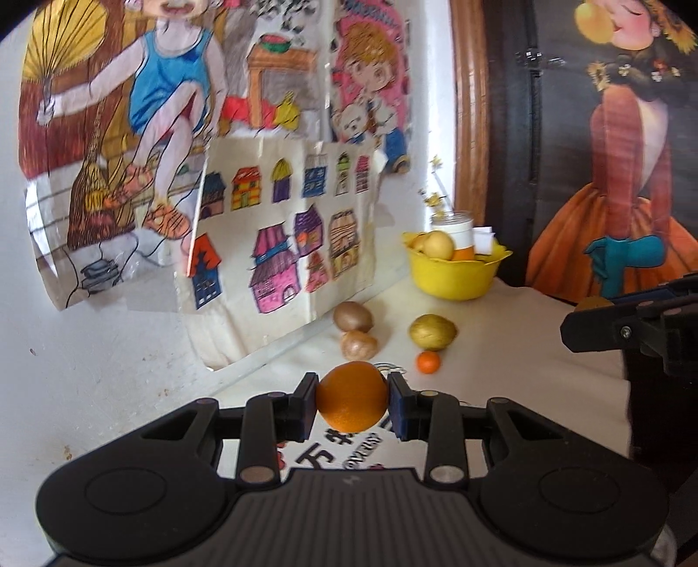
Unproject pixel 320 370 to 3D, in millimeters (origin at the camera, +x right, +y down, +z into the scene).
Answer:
(-43, 92, 431)

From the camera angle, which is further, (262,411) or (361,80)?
(361,80)

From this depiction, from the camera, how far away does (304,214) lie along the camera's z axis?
1.379ft

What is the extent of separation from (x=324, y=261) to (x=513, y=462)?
437mm

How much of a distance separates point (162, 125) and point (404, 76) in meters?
0.49

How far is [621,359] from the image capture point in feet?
1.34

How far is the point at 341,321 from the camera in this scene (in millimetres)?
499

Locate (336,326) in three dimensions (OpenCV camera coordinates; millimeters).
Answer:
(-25, 37, 510)

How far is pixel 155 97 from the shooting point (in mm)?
219

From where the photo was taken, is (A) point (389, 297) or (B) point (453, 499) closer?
(B) point (453, 499)

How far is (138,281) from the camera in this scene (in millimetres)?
272

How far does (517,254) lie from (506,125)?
37.5 cm

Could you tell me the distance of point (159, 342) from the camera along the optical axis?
12.06 inches

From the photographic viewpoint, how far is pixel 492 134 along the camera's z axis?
0.72 meters

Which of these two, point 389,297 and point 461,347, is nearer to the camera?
point 461,347

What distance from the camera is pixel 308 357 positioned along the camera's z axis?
457mm

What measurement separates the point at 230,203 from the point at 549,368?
1.582ft
